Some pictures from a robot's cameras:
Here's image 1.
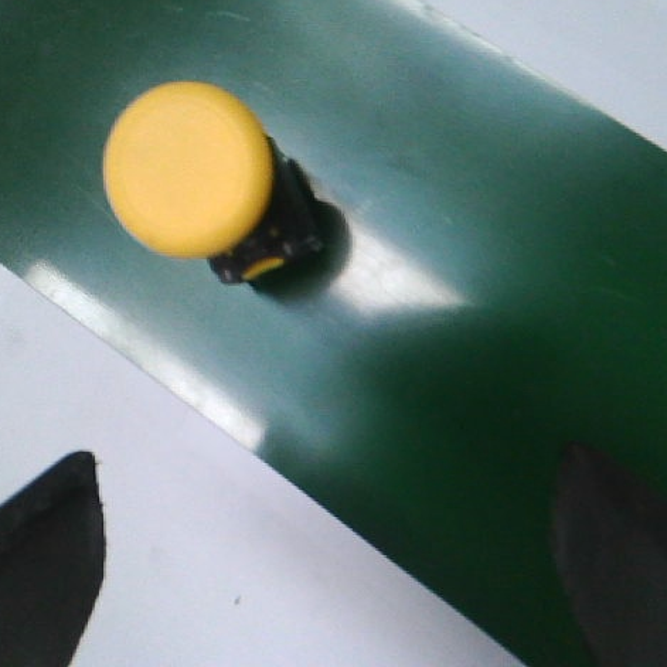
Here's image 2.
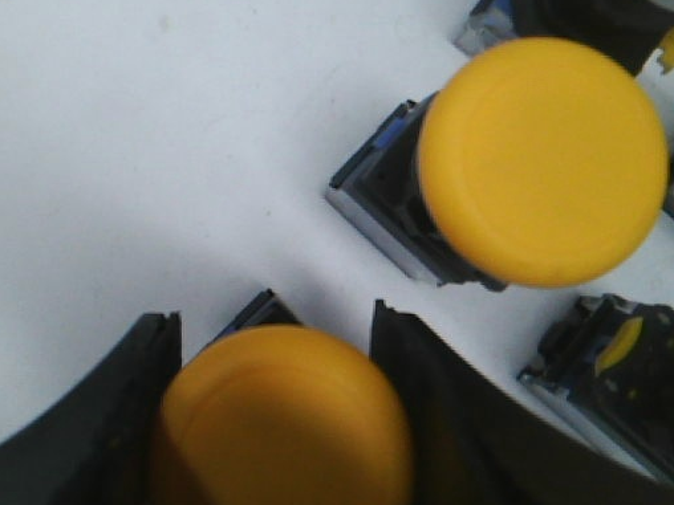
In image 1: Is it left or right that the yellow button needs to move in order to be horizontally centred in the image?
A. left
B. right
B
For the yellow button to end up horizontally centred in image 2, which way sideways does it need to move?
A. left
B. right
A
